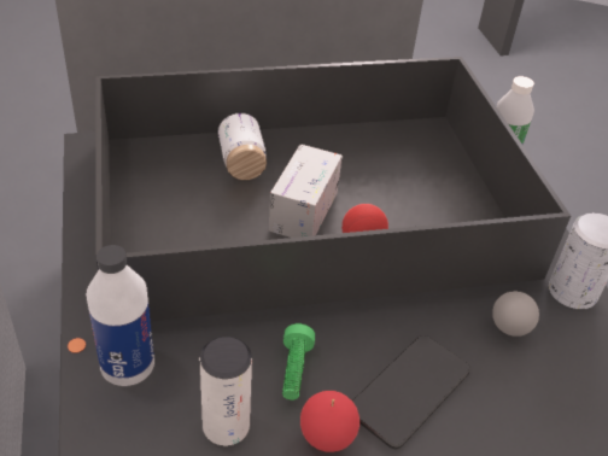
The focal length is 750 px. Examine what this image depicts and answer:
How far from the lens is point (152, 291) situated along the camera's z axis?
916mm

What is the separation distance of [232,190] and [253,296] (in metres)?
0.243

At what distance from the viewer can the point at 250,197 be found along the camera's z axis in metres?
1.138

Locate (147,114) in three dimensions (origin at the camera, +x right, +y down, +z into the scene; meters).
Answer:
(-0.253, -0.185, 1.201)

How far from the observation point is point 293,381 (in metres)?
0.869

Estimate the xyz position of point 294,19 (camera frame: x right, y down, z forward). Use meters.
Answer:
(-0.019, -0.439, 1.569)

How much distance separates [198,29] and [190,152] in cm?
43.6

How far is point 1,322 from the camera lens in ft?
4.651

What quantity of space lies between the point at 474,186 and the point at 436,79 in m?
0.207

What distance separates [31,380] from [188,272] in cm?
87.6

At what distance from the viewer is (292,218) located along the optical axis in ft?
3.457

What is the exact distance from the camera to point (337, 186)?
1.142m

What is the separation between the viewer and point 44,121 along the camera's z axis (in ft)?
7.508

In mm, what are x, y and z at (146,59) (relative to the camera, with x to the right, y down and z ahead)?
(-331, -354, 1554)

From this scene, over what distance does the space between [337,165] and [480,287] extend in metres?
0.266

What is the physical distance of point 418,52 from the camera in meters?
2.746

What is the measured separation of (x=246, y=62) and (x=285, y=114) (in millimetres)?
404

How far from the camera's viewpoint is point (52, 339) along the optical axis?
168.7cm
